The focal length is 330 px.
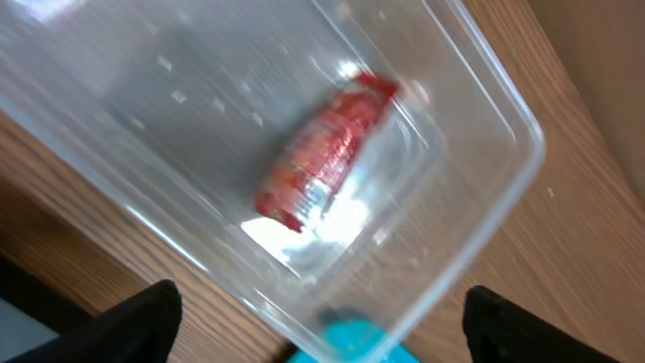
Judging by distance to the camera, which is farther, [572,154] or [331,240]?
[572,154]

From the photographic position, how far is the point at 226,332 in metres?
0.258

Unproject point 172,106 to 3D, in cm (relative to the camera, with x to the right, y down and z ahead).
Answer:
(-10.4, -5.3, 22.5)

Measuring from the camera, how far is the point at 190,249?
24.4 centimetres

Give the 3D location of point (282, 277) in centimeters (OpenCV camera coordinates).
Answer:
(-3.3, 7.7, 26.5)

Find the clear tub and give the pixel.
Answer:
(474, 192)

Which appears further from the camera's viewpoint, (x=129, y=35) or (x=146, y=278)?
(x=146, y=278)

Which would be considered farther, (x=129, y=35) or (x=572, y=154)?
(x=572, y=154)

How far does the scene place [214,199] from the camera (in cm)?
24.2

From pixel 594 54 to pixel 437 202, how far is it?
8.11 inches

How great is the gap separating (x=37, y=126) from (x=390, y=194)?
260 mm

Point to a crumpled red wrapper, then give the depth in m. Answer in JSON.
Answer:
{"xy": [323, 151], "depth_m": 0.212}

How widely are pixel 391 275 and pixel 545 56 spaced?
27.5cm

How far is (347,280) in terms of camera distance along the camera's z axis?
28.7 centimetres

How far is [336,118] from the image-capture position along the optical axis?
0.735 ft

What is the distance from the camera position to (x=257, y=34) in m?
0.239

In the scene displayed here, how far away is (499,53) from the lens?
1.039ft

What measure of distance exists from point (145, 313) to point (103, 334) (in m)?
0.014

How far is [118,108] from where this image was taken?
0.708 feet
